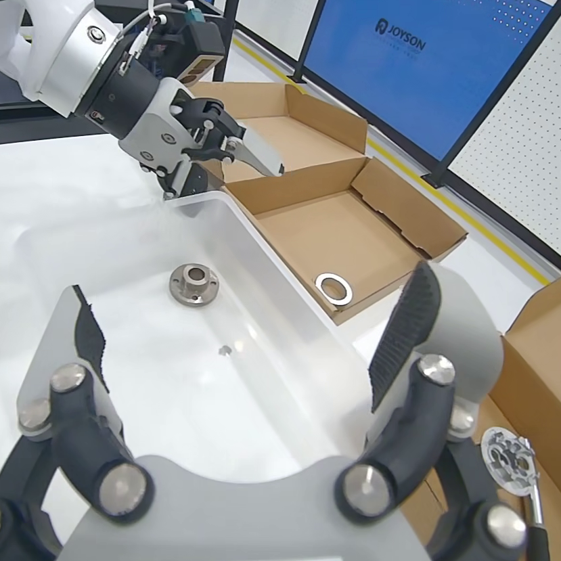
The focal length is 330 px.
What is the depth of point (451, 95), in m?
1.916
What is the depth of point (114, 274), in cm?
34.6
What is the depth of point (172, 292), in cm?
34.8
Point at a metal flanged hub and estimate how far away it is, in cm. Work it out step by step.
Pixel: (192, 283)
Endpoints: (170, 281), (217, 288)
Span in pixels = sqrt((217 - 170)^2 + (288 - 281)^2) = 48 px
Actual span ≈ 5.2 cm
Depth = focal length * actual span / span in pixels = 330 * 5.2 / 48 = 35.8 cm
